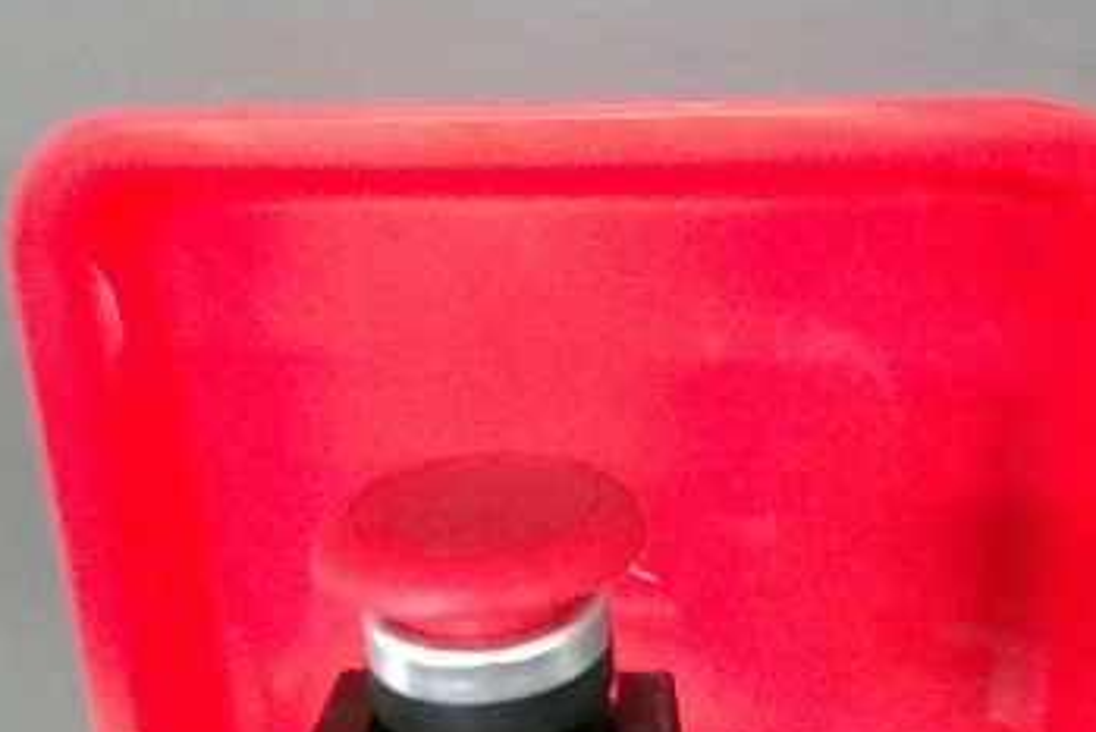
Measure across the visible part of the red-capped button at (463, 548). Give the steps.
True size ≈ 3.8 cm
Opposite edges: (315, 548), (642, 548)
Apparent size = 642 − 315 = 327 px
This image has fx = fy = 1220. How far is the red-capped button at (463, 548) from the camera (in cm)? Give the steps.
Distance = focal length × true size ÷ apparent size = 1220 × 3.8 ÷ 327 = 14.2 cm
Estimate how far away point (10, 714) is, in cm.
37.7
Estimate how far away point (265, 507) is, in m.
0.330
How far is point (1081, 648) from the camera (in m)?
0.278
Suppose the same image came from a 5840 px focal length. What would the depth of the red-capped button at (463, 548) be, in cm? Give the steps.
Distance = focal length × true size ÷ apparent size = 5840 × 3.8 ÷ 327 = 67.9 cm
